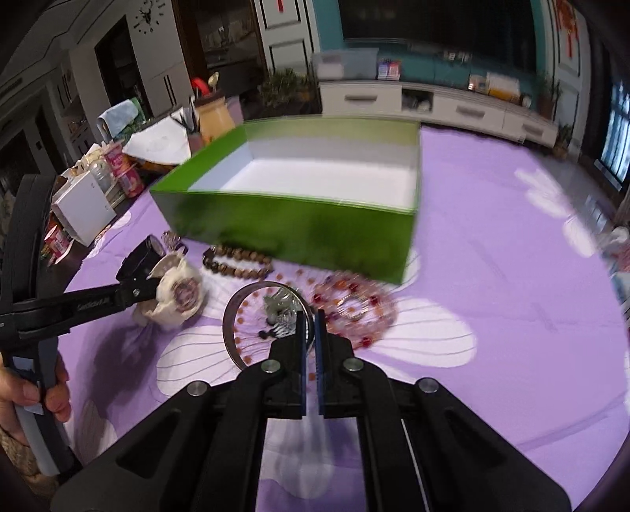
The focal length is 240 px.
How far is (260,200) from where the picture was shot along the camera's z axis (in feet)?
0.572

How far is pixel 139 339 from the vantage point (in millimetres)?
181

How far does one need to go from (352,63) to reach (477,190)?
1650mm

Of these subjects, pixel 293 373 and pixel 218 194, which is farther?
pixel 218 194

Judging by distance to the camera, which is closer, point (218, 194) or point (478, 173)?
point (218, 194)

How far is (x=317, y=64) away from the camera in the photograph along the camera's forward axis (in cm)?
134.9

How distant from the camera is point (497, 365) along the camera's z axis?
0.125 m

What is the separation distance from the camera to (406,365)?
14.3 centimetres

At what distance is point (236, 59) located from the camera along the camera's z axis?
8.227 feet

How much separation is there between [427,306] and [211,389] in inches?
6.40

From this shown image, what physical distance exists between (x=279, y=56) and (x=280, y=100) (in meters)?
0.470

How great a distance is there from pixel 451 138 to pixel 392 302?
0.415 meters

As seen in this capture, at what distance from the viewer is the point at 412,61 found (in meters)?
1.335

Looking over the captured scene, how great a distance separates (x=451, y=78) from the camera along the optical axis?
1.316 m

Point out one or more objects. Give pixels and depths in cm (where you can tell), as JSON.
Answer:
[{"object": "flowered purple cloth", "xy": [512, 276], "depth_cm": 17.0}, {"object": "pink bead bracelet", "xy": [354, 307]}, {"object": "silver bangle", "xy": [236, 315]}]

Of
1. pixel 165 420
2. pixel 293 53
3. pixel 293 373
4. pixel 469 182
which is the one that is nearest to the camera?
pixel 165 420

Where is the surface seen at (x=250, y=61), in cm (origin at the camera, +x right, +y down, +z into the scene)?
(-94.5, -302.8, 277.3)

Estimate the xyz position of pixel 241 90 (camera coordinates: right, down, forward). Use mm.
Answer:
(-1019, -2431, 2845)
